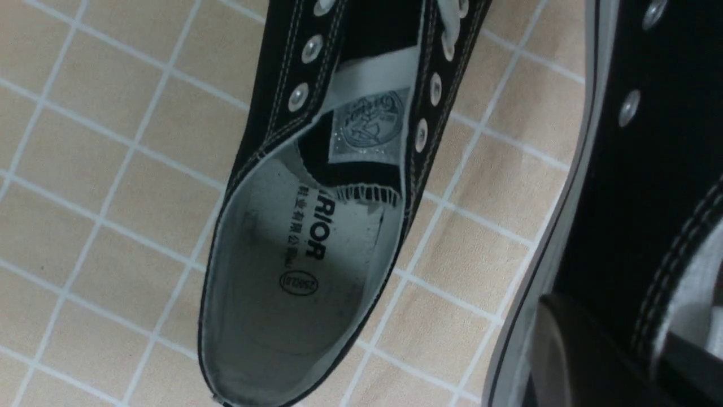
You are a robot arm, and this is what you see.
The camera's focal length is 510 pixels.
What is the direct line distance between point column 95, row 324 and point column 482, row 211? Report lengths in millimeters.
I'd say 198 millimeters.
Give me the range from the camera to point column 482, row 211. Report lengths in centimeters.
It's roughly 26 centimeters from the lens.
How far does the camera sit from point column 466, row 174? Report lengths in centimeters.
25 centimeters or so.
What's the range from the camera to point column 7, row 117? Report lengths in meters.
Roughly 0.25 meters.
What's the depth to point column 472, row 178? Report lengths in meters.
Around 0.25 meters.
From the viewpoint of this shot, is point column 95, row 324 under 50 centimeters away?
yes
